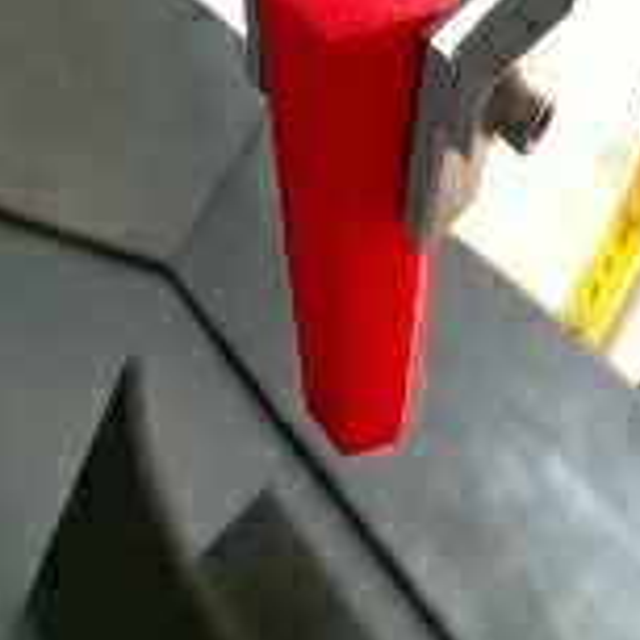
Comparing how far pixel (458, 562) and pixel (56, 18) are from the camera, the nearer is pixel (458, 562).
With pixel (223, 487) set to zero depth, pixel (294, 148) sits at -22.1 cm.
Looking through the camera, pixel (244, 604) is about 27.7 cm away.
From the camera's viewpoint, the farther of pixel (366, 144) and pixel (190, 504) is pixel (190, 504).
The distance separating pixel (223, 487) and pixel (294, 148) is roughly 24.6 cm.
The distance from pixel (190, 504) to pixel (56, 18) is 30.5 cm.
